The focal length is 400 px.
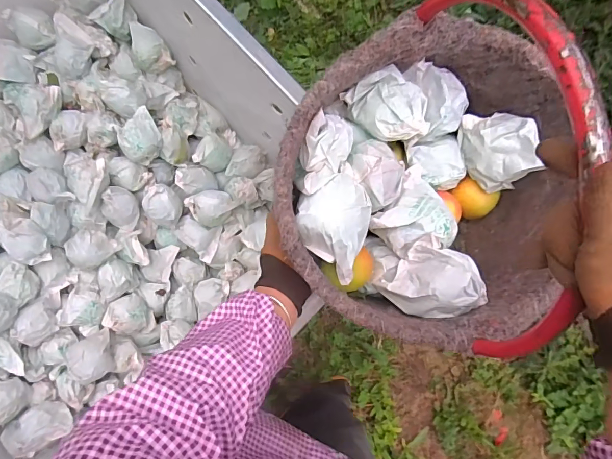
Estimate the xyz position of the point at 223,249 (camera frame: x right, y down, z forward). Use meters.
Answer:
(-0.231, 0.059, 1.076)

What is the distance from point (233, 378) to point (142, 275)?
769 mm

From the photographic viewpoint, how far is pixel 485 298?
549 mm

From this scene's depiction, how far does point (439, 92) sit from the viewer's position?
1.817 ft

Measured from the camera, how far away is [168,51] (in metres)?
1.008

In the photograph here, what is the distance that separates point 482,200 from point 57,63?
1020mm

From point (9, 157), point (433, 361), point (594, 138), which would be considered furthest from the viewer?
point (433, 361)

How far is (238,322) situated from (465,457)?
1.444 m

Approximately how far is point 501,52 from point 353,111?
0.180 metres

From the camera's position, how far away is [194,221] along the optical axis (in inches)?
40.22

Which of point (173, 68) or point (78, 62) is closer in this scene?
point (78, 62)

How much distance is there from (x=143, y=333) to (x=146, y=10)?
0.809m

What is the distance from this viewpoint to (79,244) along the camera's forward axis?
905 mm

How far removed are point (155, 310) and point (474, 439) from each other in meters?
1.227

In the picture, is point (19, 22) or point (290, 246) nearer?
point (290, 246)

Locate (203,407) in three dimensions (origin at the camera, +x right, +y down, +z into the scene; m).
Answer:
(-0.085, 0.148, 0.312)

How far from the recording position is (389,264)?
561mm

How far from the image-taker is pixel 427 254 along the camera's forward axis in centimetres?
54.1

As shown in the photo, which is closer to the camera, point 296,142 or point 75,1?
point 296,142

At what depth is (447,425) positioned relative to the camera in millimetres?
1449

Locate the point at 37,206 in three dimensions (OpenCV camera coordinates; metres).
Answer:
(-0.644, -0.055, 0.885)

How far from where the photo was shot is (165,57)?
3.308 ft

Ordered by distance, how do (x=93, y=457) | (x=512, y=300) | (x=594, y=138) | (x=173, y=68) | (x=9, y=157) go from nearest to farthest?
1. (x=93, y=457)
2. (x=594, y=138)
3. (x=512, y=300)
4. (x=9, y=157)
5. (x=173, y=68)
